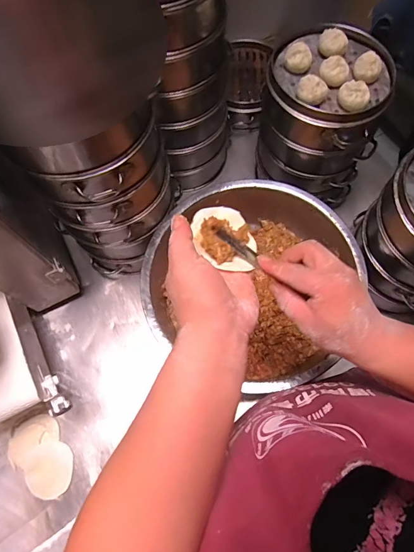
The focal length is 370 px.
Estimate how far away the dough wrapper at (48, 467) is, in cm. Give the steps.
Edge pixels: (49, 442), (49, 500)
Physical size ≈ 9.1 cm
Apparent size = 500 - 442 = 58 px
Distance from the camera = focal length × physical size / apparent size = 370 × 9.1 / 58 = 58.1 cm
